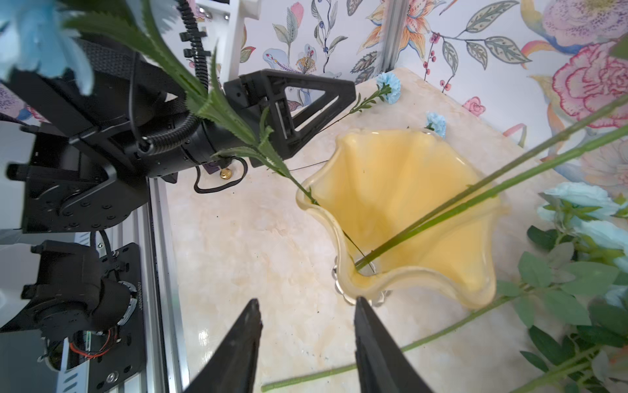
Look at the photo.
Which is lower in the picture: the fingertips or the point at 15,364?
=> The point at 15,364.
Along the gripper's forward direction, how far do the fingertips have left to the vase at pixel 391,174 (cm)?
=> 14.0 cm.
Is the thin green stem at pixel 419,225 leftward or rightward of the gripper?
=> Right.
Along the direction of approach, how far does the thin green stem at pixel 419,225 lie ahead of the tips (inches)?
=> 4.4 in.
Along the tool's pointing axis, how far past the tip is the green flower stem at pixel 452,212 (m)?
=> 0.091 m.
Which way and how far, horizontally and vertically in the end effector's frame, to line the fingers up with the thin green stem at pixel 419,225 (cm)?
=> 10.8 cm right / 3.7 cm down.
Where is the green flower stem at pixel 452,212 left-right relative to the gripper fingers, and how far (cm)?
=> 11.8 cm right.
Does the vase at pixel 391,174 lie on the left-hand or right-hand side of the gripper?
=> Right.
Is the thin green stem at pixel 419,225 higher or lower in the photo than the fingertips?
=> Higher.
